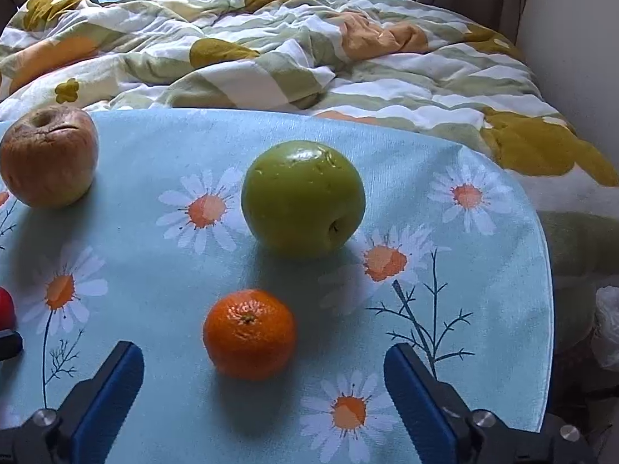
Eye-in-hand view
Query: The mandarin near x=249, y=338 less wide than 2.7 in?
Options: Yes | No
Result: Yes
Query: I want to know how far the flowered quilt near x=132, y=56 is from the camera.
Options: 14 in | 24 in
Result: 24 in
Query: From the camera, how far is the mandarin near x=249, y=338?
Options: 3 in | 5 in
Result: 5 in
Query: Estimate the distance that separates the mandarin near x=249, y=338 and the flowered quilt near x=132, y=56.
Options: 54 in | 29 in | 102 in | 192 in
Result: 29 in
